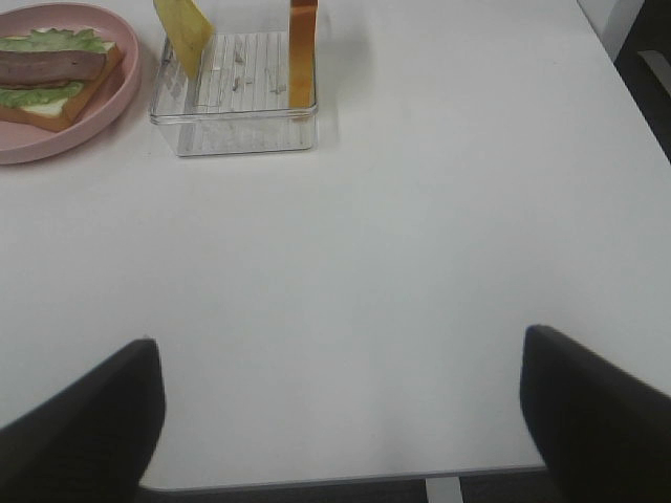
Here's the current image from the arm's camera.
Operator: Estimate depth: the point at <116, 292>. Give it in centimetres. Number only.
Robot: 37.1
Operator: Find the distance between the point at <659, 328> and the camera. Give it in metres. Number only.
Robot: 0.343
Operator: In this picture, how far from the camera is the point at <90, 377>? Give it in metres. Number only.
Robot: 0.098
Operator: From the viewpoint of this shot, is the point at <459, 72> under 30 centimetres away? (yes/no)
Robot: no
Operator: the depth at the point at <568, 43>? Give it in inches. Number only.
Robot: 20.2
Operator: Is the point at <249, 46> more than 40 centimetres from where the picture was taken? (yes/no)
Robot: yes
